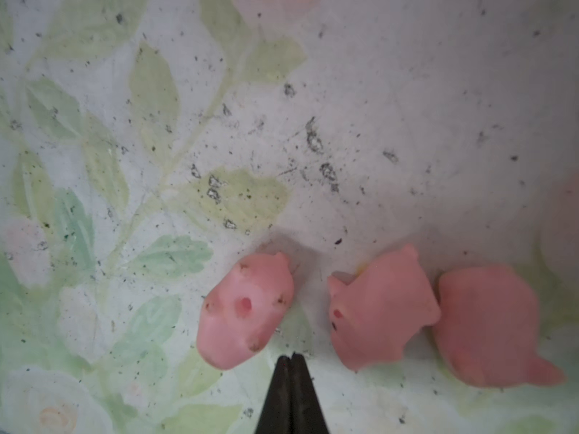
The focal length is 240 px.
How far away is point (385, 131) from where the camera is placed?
0.342ft

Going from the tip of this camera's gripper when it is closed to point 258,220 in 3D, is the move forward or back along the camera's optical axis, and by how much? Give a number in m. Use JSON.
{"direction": "forward", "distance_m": 0.025}

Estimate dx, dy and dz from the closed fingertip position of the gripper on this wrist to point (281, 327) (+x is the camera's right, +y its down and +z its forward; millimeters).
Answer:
(-3, -2, 29)

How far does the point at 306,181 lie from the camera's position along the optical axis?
0.365ft

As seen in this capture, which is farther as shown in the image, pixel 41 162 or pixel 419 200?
pixel 41 162

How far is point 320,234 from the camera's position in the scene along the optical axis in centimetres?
11.3

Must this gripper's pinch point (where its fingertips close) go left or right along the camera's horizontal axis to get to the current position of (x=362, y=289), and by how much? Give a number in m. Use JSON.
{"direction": "right", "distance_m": 0.027}

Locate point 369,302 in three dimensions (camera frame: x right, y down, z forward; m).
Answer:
(0.028, 0.029, 0.084)

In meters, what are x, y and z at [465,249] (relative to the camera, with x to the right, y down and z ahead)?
(0.076, 0.013, 0.104)

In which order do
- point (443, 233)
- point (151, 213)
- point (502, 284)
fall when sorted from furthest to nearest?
1. point (151, 213)
2. point (443, 233)
3. point (502, 284)

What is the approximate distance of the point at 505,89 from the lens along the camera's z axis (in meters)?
0.096

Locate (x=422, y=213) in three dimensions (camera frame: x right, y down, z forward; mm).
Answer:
(57, -1, 105)

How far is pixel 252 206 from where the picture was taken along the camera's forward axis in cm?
11.6

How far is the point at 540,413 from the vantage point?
10.5 cm

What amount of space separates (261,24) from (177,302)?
130 mm

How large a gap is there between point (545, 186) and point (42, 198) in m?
0.240

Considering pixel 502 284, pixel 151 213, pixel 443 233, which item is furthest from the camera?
pixel 151 213

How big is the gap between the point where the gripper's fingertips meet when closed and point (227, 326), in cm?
2.8

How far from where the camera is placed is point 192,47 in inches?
4.45

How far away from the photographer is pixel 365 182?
0.107 m

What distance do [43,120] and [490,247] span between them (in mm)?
222

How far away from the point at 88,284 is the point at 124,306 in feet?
0.078

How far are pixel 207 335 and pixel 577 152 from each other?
0.157 metres

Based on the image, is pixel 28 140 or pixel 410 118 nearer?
pixel 410 118

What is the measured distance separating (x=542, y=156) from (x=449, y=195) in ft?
0.115

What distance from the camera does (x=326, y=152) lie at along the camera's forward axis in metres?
0.109

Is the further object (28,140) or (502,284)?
(28,140)
